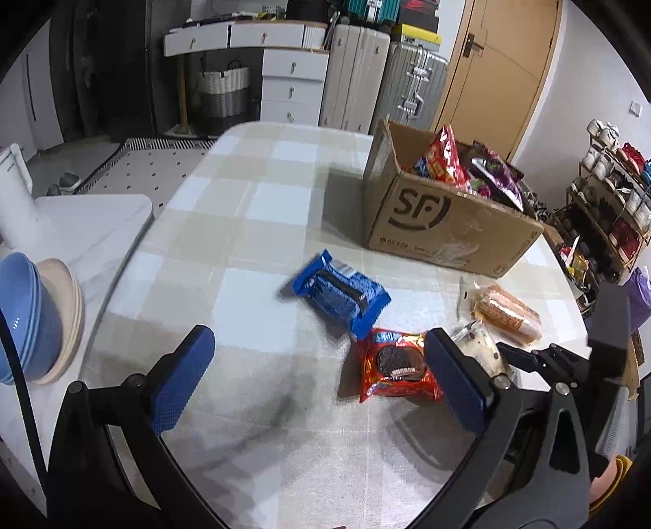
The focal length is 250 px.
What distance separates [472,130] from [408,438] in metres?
2.781

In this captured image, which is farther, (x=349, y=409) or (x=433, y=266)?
(x=433, y=266)

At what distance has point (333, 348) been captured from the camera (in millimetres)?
210

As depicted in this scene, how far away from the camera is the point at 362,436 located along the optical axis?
0.156 metres

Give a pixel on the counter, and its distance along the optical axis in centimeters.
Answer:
(228, 228), 29.1 centimeters

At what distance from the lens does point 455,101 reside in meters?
1.808

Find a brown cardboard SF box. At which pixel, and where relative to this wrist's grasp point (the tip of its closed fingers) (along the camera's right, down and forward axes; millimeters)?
(447, 221), offset (143, -72, 122)

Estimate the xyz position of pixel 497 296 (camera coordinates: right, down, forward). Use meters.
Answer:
(0.214, 0.050, 0.245)

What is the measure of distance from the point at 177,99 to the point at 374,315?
6.971 feet

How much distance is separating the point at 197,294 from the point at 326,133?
0.485 meters

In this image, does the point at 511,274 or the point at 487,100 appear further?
the point at 487,100

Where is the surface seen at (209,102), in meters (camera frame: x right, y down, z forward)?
(-0.780, -1.075, 1.402)

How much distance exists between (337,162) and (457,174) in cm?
25.8

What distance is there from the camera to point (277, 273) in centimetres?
26.1

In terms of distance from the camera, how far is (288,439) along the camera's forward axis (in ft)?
0.492

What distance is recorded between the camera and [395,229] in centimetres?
27.8

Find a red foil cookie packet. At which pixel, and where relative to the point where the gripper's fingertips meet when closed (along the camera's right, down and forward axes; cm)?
[396,366], offset (6.3, 5.7, 5.7)

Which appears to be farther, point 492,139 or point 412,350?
point 492,139

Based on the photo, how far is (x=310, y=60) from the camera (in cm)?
120.2

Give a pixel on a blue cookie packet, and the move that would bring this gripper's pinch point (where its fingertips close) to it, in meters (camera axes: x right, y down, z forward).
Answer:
[339,299], offset (0.017, 0.004, 0.086)

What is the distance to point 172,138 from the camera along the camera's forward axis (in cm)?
155.4
